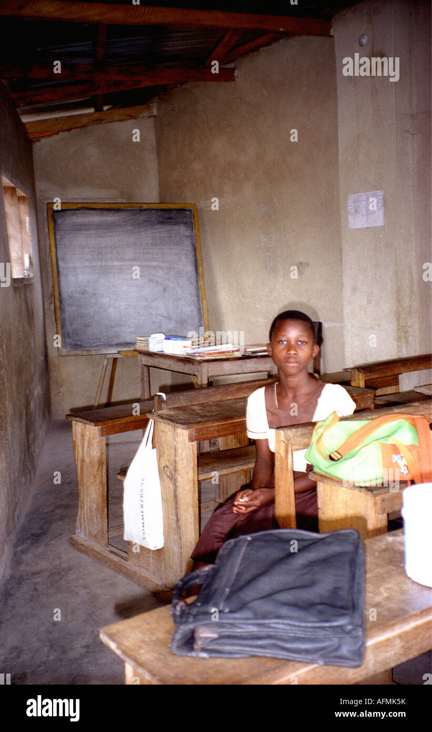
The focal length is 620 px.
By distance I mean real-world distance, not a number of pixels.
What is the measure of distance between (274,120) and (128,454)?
2.96m

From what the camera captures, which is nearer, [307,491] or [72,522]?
[307,491]

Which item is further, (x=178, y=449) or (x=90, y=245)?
(x=90, y=245)

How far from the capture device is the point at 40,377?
18.6 feet

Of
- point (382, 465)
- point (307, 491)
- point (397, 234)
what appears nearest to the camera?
point (382, 465)

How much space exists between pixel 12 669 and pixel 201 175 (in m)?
4.83

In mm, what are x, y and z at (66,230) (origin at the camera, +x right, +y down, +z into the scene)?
(-1359, -1227, 5617)

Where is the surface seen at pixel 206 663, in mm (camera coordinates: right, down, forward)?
(-17, 541, 1123)

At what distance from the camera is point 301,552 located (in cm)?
126

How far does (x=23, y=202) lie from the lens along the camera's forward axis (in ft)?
17.7

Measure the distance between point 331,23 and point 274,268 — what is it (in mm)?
1819

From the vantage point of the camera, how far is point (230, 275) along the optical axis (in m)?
5.83

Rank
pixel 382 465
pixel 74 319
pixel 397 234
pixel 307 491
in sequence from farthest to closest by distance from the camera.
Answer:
pixel 74 319 → pixel 397 234 → pixel 307 491 → pixel 382 465

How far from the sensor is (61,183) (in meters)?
6.46

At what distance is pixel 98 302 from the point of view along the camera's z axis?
5.74 m

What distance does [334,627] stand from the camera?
1096 millimetres

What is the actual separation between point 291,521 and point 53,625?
1195 mm

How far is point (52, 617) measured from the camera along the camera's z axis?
2.66 meters

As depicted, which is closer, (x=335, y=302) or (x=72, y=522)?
(x=72, y=522)

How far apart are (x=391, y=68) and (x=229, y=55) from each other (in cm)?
189

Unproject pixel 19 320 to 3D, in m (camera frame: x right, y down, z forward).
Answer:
(-1.36, -0.31, 4.29)

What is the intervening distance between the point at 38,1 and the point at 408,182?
243 cm

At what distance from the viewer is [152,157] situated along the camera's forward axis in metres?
6.79
